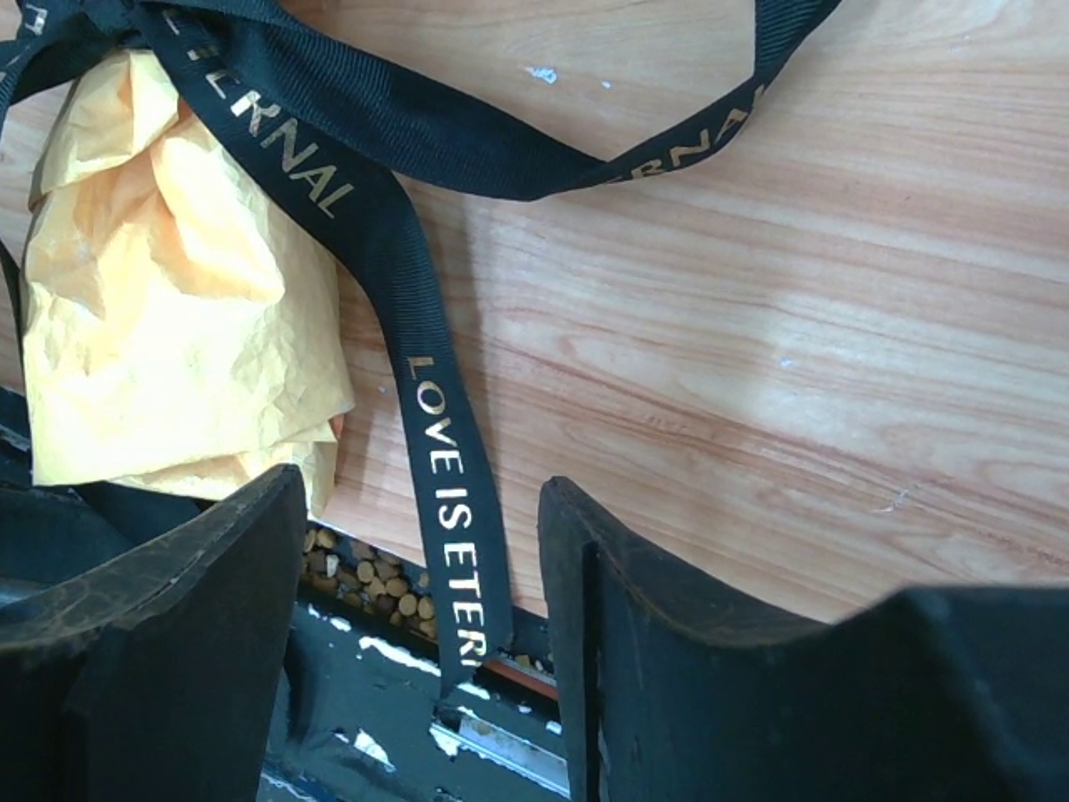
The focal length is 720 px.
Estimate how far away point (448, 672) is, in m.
0.21
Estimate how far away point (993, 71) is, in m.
0.14
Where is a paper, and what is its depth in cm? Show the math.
Location: (181, 338)
Opposite edges: (26, 261), (336, 294)
Size in pixels = sqrt((336 - 26)^2 + (294 - 261)^2) = 312 px
Physical size: about 7.5 cm
Depth = focal length * physical size / size in pixels = 720 * 7.5 / 312 = 17.3 cm
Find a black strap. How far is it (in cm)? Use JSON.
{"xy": [319, 112], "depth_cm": 15.0}
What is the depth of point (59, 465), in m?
0.19
